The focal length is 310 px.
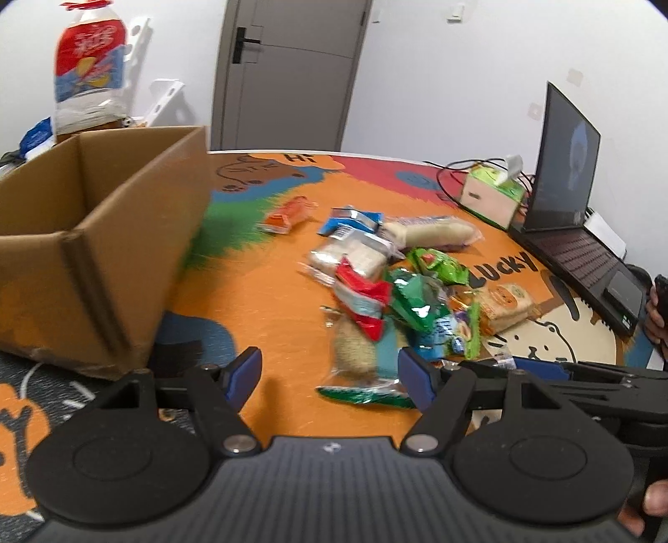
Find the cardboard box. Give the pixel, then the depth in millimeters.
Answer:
(96, 233), 94 millimeters

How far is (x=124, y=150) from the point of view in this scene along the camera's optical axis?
23.4 cm

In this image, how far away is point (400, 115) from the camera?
1405 millimetres

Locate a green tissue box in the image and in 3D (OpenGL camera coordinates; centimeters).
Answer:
(493, 196), at (25.4, 13.0, -43.0)

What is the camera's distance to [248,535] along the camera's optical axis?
0.035m

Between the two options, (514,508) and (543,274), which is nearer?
(514,508)

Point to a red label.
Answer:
(89, 79)

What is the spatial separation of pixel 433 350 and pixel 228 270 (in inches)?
6.74

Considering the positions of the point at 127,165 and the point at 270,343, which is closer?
the point at 270,343

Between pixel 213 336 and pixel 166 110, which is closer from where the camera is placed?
pixel 213 336

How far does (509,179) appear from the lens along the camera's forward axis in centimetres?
41.1

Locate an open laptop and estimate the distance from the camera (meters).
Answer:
(572, 208), 0.486 meters

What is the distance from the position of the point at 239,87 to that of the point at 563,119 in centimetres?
173.7

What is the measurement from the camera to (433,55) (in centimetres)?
109.7

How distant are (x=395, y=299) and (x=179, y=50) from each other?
188.2 cm

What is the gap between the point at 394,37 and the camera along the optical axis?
4.274ft

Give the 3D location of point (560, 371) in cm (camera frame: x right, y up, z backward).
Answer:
(15.5, -6.3, -16.2)

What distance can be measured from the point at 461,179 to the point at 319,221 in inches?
17.96

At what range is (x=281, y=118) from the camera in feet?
5.797

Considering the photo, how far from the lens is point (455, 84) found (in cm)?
103.8

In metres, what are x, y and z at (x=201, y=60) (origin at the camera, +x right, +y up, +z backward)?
(-0.740, 1.239, -1.328)
